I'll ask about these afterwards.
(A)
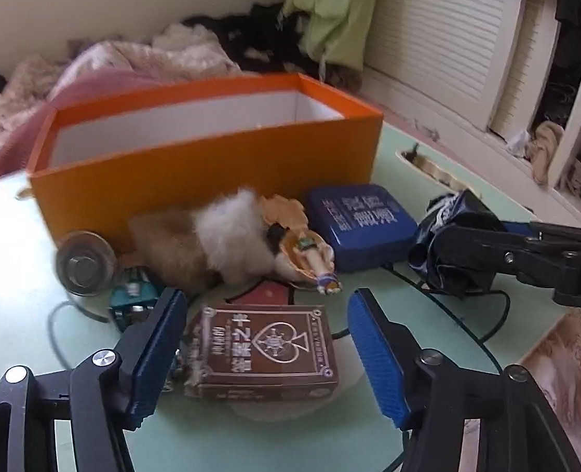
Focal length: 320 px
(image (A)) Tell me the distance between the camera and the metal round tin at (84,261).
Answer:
around 14.8 cm
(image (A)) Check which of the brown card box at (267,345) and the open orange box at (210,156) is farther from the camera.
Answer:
the open orange box
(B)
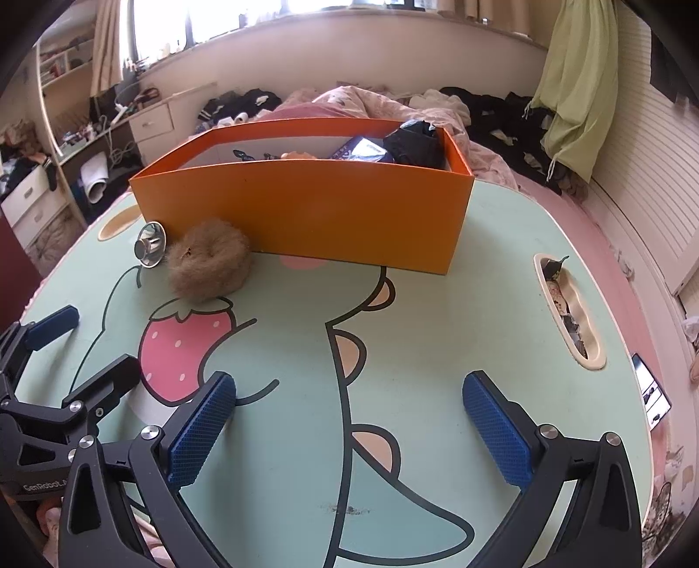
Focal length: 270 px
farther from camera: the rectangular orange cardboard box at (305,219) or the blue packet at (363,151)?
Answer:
the blue packet
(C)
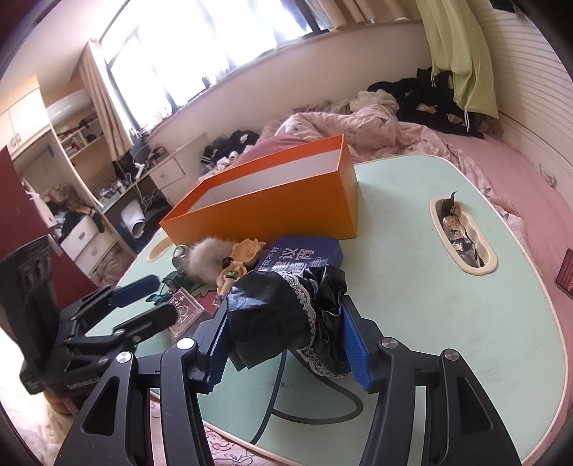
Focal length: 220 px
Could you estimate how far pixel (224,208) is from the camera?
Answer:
around 20.7 cm
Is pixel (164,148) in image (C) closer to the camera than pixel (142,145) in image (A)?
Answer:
no
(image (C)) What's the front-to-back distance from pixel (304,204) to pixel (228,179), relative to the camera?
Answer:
around 15.1 cm
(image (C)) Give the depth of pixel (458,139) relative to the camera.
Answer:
around 59.9 cm
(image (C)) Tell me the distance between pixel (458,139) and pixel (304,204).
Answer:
around 87.3 cm
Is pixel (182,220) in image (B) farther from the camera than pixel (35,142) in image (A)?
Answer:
no
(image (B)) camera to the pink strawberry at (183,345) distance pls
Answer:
around 12.5 cm
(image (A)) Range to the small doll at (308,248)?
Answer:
around 17.2 cm
